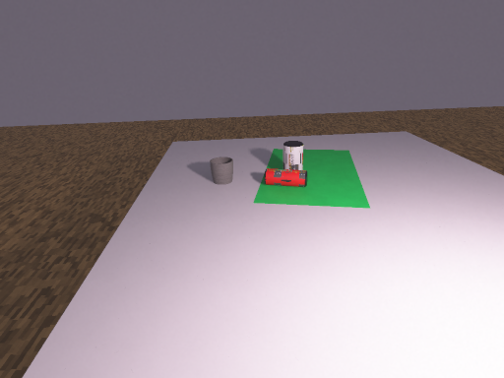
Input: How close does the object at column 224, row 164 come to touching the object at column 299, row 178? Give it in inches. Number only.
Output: 4
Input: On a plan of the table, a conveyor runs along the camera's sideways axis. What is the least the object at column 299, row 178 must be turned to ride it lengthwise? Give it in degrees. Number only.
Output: 13
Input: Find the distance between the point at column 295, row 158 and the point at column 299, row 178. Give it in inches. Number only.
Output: 3
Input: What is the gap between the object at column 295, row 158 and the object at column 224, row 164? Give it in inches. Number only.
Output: 7
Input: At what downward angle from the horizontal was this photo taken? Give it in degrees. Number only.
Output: 23
